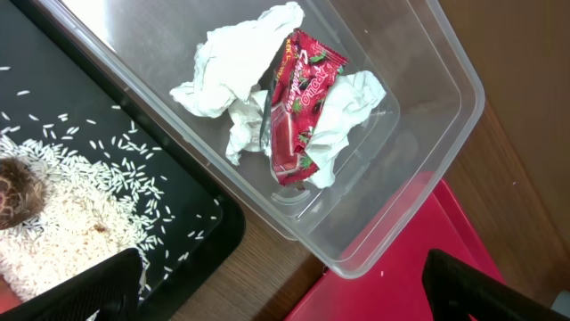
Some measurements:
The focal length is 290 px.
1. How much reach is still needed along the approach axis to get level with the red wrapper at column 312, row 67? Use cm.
18.0
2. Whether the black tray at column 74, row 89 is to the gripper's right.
no
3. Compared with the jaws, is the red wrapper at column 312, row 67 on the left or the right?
right
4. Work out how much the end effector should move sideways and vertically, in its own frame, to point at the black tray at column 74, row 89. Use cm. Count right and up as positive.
-15.3, 2.8
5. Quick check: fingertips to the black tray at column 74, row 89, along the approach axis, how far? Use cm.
13.9
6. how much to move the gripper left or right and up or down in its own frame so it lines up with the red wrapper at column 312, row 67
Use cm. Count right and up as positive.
2.3, 3.7
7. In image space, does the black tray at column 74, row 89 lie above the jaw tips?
yes
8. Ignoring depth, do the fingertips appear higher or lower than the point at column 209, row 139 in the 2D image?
lower
